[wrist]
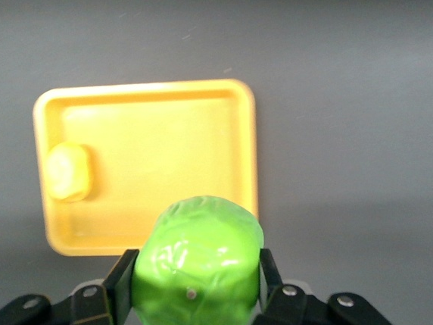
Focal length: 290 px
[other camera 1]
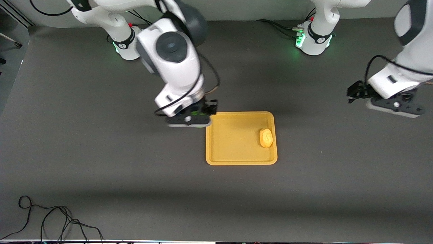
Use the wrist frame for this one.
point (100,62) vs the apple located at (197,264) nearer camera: The apple located at (197,264)
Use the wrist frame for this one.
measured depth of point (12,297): 500 millimeters
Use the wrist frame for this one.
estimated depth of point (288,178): 468 millimeters
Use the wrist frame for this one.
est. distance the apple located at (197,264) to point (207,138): 338 millimeters
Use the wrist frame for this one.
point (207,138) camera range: 461 millimeters
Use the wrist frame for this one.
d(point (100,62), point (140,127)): 119 millimeters
